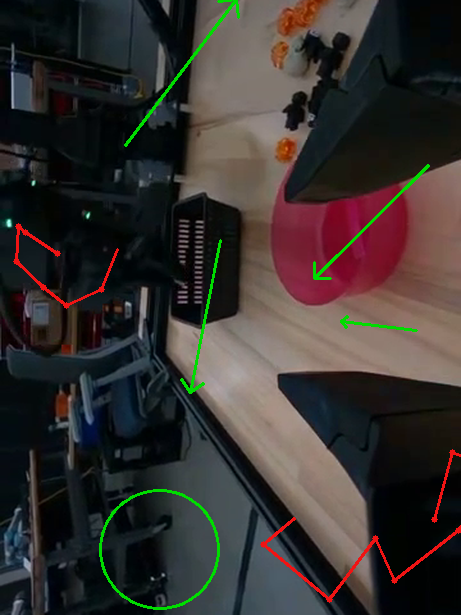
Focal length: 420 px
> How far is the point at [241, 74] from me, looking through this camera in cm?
49.9 centimetres
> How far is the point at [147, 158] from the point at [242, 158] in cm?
21.2 centimetres
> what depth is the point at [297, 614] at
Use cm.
174.2 centimetres
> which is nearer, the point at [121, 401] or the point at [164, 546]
the point at [121, 401]
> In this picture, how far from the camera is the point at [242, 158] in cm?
49.9 centimetres
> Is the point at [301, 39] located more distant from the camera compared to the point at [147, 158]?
no
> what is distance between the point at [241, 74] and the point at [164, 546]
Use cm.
368.2 centimetres
